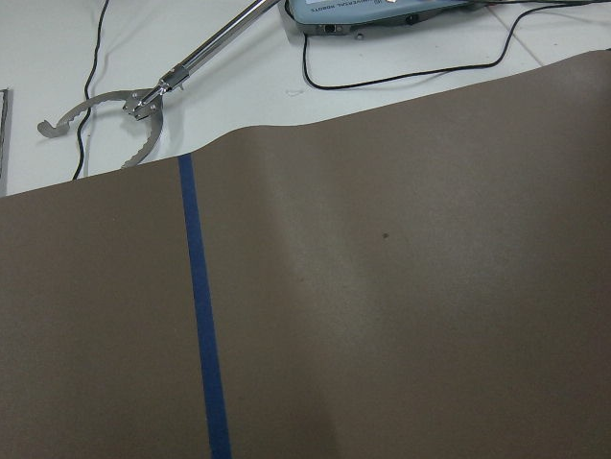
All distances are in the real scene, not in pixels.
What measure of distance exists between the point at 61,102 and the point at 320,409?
529mm

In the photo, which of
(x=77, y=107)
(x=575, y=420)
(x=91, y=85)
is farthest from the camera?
(x=91, y=85)

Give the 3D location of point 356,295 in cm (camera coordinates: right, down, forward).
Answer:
(3.0, 3.9, 26.5)

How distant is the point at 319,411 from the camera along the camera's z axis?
0.23 meters

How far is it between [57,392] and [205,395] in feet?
0.28

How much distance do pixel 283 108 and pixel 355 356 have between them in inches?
13.93

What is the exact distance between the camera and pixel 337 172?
0.32m

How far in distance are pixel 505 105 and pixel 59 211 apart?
13.52 inches

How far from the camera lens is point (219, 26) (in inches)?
24.93

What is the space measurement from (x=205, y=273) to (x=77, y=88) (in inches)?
17.08

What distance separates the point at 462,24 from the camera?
0.58 metres

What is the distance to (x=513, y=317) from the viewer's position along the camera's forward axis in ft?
0.82

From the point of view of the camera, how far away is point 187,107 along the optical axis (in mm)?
539

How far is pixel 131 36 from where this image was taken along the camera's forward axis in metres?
0.64

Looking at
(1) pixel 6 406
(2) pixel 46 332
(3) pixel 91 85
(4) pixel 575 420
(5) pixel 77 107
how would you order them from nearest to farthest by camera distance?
(4) pixel 575 420 < (1) pixel 6 406 < (2) pixel 46 332 < (5) pixel 77 107 < (3) pixel 91 85

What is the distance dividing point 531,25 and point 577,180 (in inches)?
14.72

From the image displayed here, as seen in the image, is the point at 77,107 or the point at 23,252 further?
the point at 77,107

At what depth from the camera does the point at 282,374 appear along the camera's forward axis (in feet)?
0.80

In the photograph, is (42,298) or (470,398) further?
(42,298)

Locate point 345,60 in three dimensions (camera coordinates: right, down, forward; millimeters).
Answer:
(51, -214, 566)

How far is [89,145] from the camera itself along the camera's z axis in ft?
1.69

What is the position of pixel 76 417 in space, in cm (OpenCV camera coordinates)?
(-12.3, 10.1, 23.9)
